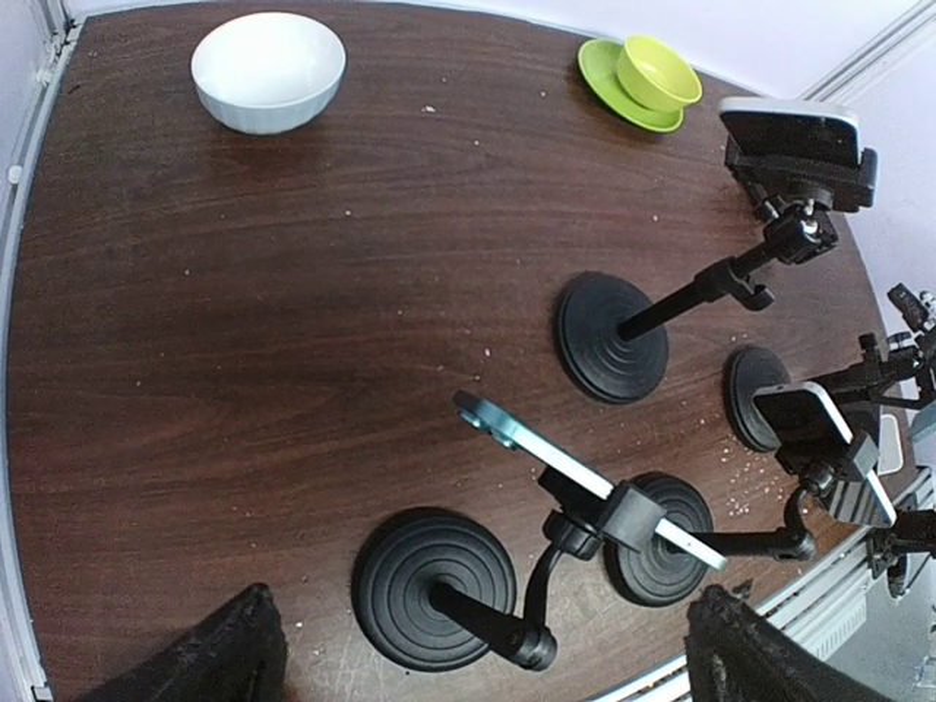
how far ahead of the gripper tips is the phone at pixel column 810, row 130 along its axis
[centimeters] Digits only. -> 14.5
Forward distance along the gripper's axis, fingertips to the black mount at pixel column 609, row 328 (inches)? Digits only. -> 12.1
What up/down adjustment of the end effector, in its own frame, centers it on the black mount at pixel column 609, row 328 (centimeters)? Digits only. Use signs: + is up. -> -4.6
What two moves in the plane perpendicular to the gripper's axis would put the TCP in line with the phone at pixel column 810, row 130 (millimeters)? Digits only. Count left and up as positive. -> (-152, 114)
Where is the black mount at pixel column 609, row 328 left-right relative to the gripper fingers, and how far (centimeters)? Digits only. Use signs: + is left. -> -10.0
